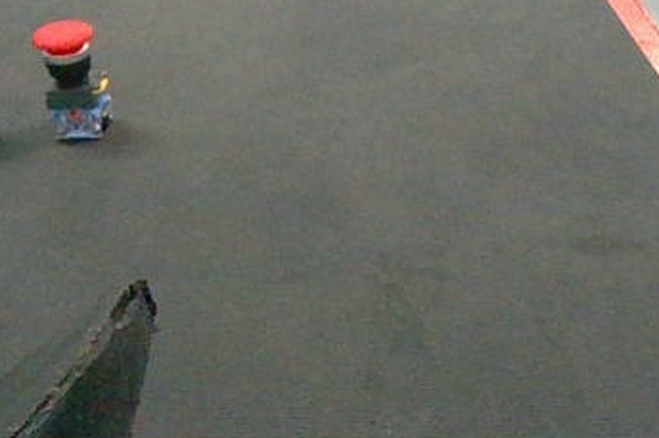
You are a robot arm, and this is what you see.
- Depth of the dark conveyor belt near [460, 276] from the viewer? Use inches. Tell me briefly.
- 16.6 in, roughly.
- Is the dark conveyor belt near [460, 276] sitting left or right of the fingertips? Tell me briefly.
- Right, I think.
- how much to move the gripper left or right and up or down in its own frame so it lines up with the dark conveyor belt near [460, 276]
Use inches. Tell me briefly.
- You'd move 1.1 in right and 8.3 in down.
